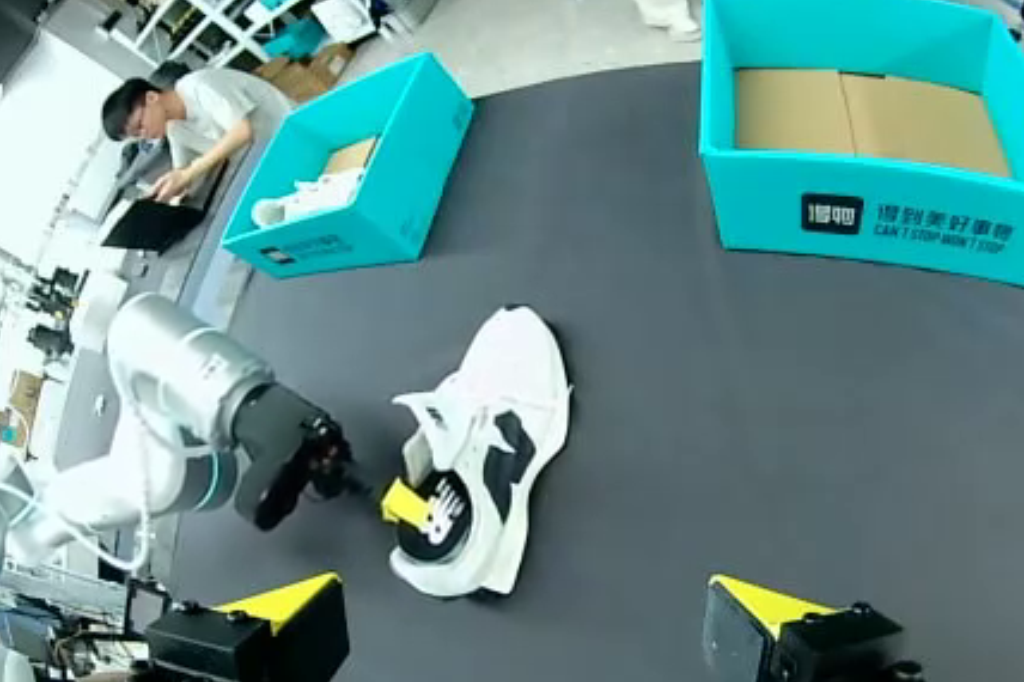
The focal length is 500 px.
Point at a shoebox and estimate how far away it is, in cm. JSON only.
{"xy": [407, 106], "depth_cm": 58.5}
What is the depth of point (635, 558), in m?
0.424
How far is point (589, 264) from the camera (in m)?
0.532
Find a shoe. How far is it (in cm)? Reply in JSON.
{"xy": [494, 424], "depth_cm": 43.8}
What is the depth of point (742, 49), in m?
0.475
